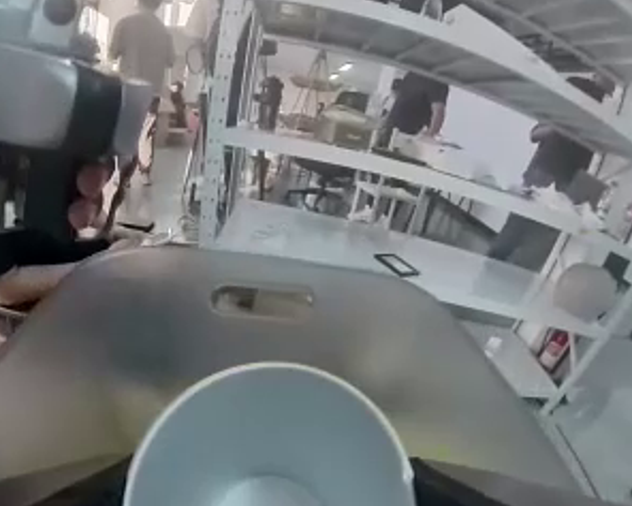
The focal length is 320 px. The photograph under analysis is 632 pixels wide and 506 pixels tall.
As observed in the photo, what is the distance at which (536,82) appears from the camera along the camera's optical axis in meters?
0.928

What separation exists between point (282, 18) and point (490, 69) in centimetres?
75.9

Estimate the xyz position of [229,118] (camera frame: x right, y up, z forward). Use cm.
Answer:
(-26.6, 43.7, 98.7)

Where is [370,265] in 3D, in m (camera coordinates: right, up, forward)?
(0.210, -0.047, 1.245)

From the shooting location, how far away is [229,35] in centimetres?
83.1

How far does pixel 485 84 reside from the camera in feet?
4.291

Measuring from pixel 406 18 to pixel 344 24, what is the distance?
273 millimetres

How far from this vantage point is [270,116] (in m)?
1.240

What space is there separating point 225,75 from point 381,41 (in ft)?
2.166

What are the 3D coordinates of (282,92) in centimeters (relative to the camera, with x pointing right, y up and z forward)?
(-12.1, 64.9, 125.4)

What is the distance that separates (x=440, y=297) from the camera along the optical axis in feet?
4.031

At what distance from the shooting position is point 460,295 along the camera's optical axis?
1.237 metres

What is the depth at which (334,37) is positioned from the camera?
1251mm

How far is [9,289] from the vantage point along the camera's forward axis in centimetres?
58.5

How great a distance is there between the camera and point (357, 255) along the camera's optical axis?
1.310 m
